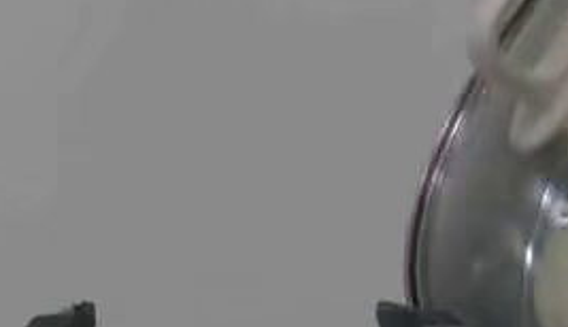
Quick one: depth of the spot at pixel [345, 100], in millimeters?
578 millimeters
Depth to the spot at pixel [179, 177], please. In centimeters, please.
57.5 centimeters
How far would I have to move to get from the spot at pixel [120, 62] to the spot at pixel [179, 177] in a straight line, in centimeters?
10.6 centimeters
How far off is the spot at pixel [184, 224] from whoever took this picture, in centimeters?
58.2 centimeters
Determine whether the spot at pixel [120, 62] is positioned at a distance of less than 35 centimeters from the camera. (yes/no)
no
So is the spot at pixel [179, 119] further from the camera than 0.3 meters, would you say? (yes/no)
yes
